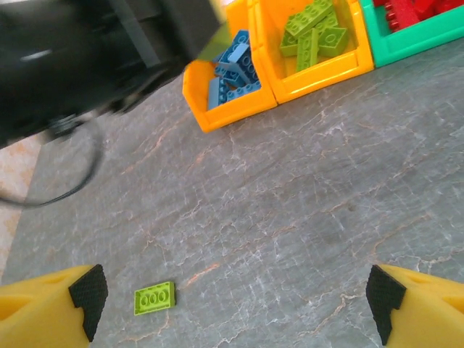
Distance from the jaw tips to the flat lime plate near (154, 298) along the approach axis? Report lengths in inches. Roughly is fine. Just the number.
8
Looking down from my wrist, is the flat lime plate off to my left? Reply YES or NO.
YES
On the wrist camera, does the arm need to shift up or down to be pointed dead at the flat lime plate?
down
